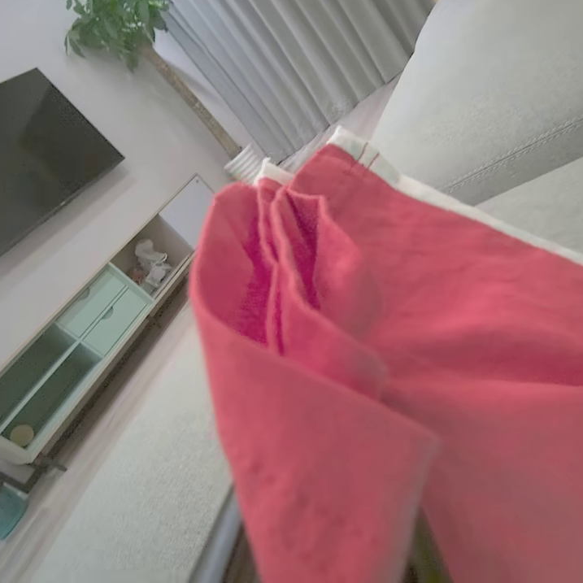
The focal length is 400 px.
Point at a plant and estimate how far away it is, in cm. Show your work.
Pixel: (118, 23)
Endpoints: (67, 34), (154, 34)
Size in pixels = 154 - 67 = 87 px
Actual size ~ 59.8 cm
Depth = focal length * actual size / size in pixels = 400 * 59.8 / 87 = 274.9 cm
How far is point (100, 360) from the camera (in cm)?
208.8
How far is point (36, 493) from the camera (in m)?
1.815
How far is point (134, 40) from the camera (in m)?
2.934
